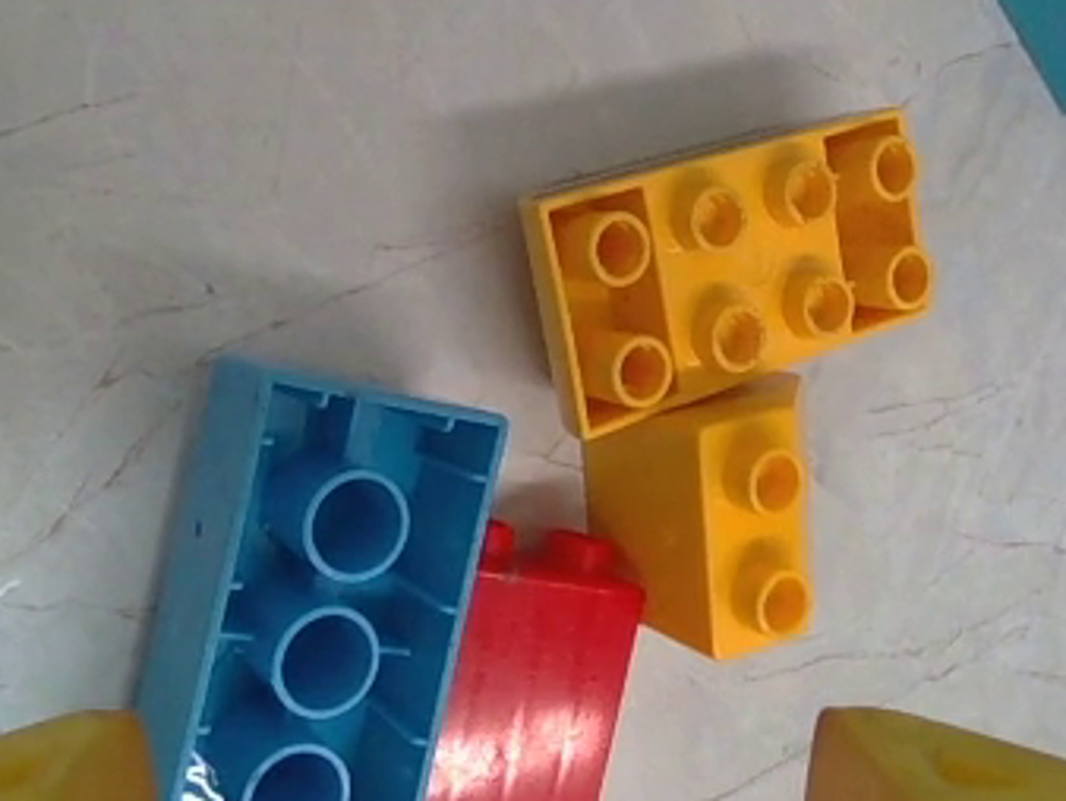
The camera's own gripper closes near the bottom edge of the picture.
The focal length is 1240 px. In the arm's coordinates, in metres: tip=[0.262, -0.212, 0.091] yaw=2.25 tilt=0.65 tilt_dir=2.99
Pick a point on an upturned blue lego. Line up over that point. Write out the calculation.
Upturned blue lego: at (313, 654)
Spot straight below the gripper: (241, 610)
Error right in the picture: about 0.009 m
Error up in the picture: about -0.007 m
Picture right, in the arm's axes = (cos(yaw), sin(yaw)) = (cos(2.25), sin(2.25)) = (-0.628, 0.778)
Picture up, in the arm's axes = (-sin(yaw), cos(yaw)) = (-0.778, -0.628)
Move = error right * picture right + error up * picture up = 0.009 * (-0.628, 0.778) + (-0.007) * (-0.778, -0.628) = (0.000, 0.011) m
New position = tip + move = (0.262, -0.212) + (0.000, 0.011) = (0.262, -0.201) m
Length of the move = sqrt(0.000^2 + 0.011^2) = 0.011 m
Lined up before the move (within 0.02 m)? 0.011 < 0.02, so yes
